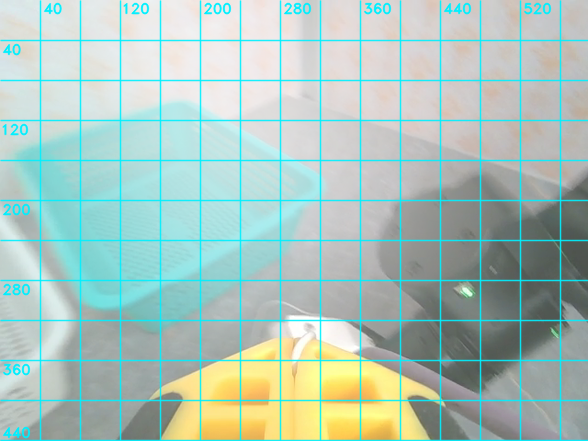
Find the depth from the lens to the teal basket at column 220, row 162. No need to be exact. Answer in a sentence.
Seen from the camera, the teal basket at column 220, row 162 lies at a depth of 54 cm.

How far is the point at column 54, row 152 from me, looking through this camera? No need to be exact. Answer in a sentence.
The depth at the point at column 54, row 152 is 50 cm.

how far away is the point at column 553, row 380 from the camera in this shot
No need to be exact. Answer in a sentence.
The distance between the lens and the point at column 553, row 380 is 33 cm.

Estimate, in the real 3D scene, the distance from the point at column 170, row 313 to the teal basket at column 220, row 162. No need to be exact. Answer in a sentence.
The direct distance between the point at column 170, row 313 and the teal basket at column 220, row 162 works out to 26 cm.

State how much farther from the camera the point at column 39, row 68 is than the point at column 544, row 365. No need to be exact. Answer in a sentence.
The distance from the camera to the point at column 39, row 68 exceeds that to the point at column 544, row 365 by 14 cm.

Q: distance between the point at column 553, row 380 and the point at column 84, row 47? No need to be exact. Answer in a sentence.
Taking depth into account, the point at column 553, row 380 and the point at column 84, row 47 are 69 cm apart.

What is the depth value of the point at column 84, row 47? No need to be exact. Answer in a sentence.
From the lens, the point at column 84, row 47 is about 51 cm away.

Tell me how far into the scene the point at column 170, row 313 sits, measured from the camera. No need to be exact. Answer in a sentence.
In this image, the depth of the point at column 170, row 313 is roughly 36 cm.

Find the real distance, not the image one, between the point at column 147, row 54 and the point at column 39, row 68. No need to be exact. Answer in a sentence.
The distance separating the point at column 147, row 54 and the point at column 39, row 68 is roughly 16 cm.

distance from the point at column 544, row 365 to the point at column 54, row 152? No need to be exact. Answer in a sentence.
The 3D distance between the point at column 544, row 365 and the point at column 54, row 152 comes to 64 cm.

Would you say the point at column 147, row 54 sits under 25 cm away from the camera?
No.

